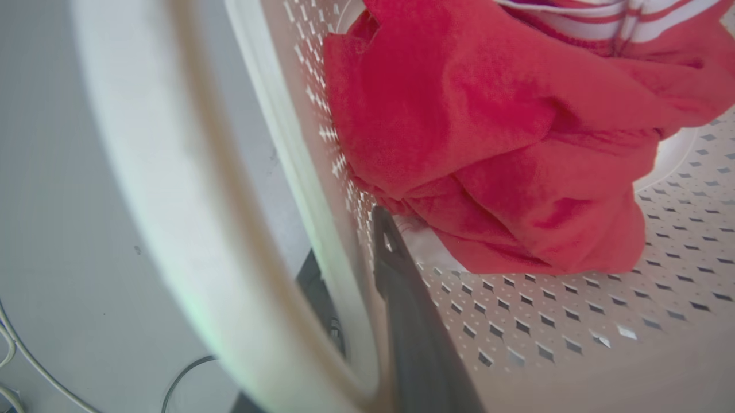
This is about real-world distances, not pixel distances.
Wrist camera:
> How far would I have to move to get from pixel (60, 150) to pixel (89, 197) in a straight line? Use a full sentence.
The vector from pixel (60, 150) to pixel (89, 197) has a length of 7.6 cm.
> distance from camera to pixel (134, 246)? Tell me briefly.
Looking through the camera, pixel (134, 246) is about 40.8 cm away.
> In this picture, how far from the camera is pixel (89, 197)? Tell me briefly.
The distance from the camera to pixel (89, 197) is 39.0 cm.
